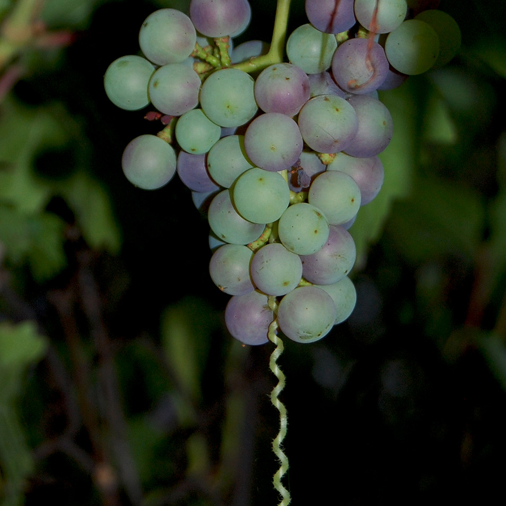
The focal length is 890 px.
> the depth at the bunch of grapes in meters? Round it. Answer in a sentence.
The depth is 0.23 m.
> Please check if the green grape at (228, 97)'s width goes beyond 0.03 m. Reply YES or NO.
NO
